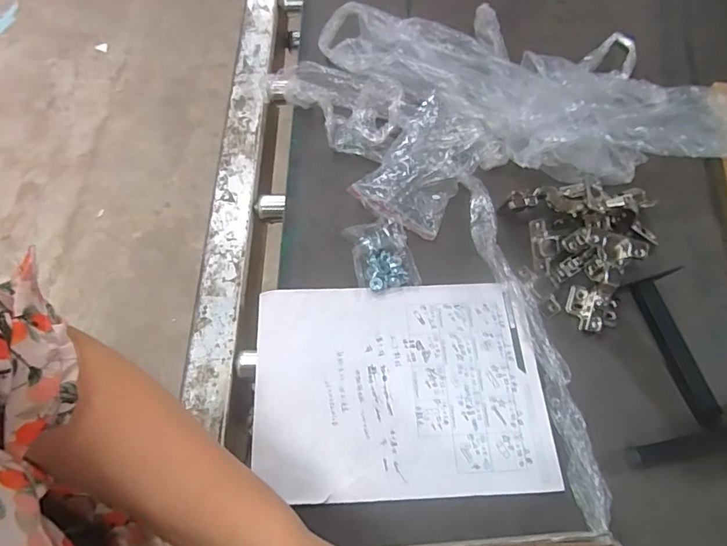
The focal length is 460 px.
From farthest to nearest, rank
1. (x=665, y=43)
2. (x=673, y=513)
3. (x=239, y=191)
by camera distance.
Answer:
(x=665, y=43) > (x=239, y=191) > (x=673, y=513)

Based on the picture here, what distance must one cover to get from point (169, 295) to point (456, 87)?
1.23 metres

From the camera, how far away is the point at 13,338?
0.786 feet

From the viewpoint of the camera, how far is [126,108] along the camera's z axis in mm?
1911

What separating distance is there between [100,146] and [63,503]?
183.2 centimetres

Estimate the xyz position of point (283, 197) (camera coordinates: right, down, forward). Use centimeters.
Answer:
(-10.2, -9.5, 58.7)

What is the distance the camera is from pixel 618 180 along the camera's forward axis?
0.58 meters

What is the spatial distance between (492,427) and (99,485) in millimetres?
332

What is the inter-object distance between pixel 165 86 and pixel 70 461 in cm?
202.5

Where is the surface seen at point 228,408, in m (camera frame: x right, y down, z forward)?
(-0.136, 0.137, 0.468)

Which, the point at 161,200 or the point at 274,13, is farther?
the point at 161,200

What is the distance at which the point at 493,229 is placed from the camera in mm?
534

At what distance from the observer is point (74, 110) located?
1.90 meters

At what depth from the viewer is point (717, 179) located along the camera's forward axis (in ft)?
1.88

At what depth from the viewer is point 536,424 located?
445 millimetres

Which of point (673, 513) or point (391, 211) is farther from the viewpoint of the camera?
point (391, 211)

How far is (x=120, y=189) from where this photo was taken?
1.65 m

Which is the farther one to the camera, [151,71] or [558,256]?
[151,71]

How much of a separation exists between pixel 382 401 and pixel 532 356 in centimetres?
15.8

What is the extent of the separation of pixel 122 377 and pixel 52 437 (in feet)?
0.14

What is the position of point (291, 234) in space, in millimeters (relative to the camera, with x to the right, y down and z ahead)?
(-85, -45, 543)

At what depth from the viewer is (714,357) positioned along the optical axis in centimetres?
47.9

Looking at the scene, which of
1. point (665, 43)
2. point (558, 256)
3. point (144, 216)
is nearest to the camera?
point (558, 256)
